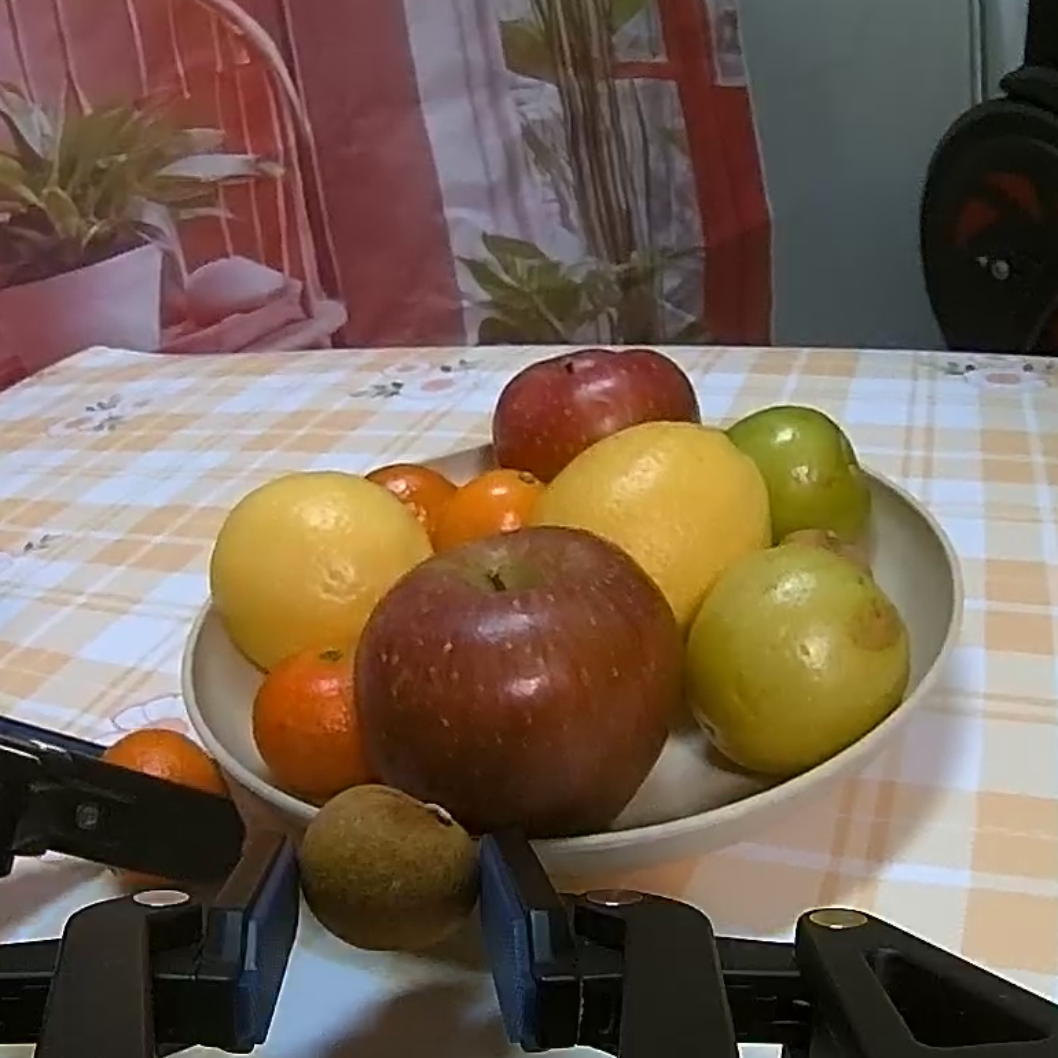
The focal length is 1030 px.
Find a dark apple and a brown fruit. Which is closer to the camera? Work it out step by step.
Dark apple: at (522, 665), depth ≈ 17.1 cm
Brown fruit: at (385, 863), depth ≈ 13.8 cm
Depths: 13.8 < 17.1
Answer: brown fruit
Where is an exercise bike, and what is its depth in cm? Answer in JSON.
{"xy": [1057, 187], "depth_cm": 98.0}
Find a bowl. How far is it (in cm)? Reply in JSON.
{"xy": [217, 678], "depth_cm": 25.4}
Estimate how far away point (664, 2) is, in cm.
85.0
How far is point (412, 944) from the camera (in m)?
0.14
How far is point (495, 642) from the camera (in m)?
0.17
